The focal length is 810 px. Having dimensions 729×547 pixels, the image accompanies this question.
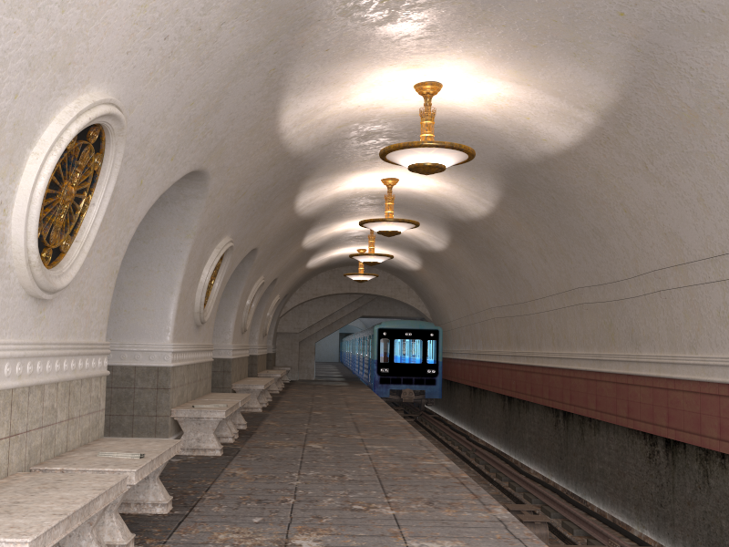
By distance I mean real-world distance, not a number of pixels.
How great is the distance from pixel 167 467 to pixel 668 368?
5.60m

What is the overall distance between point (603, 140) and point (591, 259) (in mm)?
2896

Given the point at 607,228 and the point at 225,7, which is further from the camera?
the point at 607,228

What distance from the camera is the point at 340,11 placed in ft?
20.5

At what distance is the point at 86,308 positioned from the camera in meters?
5.55

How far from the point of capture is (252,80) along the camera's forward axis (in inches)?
261

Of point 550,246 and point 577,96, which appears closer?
point 577,96

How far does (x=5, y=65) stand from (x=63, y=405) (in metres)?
2.47

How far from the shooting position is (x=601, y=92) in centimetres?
756

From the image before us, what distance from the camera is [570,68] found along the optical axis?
24.3 feet

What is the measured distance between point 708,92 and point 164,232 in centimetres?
540

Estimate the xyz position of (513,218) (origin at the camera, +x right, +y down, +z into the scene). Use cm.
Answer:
(234, -87, 1283)

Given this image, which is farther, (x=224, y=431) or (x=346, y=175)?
(x=346, y=175)

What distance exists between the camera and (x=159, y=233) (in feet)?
28.3

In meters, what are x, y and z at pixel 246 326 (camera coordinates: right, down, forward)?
(-2.44, 1.10, 16.60)

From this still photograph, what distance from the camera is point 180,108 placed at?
5.86 m

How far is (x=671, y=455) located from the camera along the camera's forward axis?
936 centimetres

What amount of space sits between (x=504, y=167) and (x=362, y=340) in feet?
73.3

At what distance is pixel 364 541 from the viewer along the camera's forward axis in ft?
16.9

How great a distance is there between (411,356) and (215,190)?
56.9ft

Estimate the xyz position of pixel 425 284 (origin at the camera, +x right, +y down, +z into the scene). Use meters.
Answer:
(1.85, 0.35, 24.85)

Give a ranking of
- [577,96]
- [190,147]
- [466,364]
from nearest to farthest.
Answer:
[190,147] < [577,96] < [466,364]

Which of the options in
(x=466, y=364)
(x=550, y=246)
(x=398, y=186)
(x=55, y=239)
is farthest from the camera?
(x=466, y=364)
